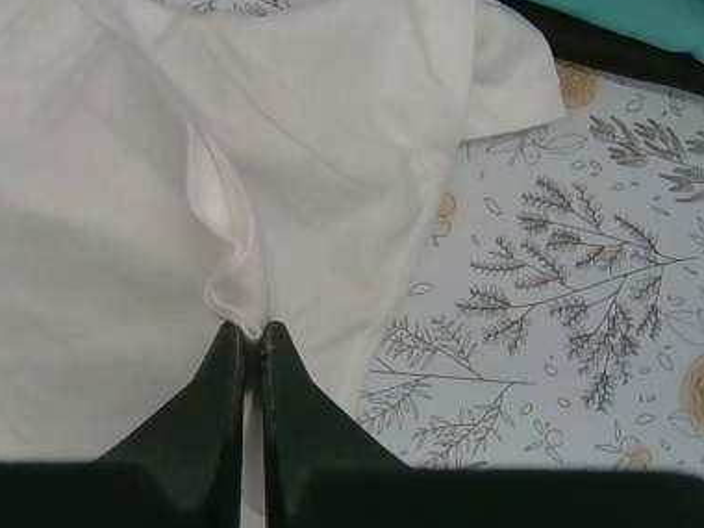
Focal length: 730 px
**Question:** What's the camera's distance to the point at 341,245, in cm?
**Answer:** Close to 30.8 centimetres.

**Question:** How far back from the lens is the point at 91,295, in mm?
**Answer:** Depth: 264 millimetres.

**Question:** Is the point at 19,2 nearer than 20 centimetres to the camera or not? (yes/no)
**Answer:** no

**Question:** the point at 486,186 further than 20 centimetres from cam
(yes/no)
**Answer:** yes

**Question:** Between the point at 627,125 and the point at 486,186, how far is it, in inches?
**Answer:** That's roughly 3.1 inches.

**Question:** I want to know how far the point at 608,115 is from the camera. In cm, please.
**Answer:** About 35.3 centimetres from the camera.

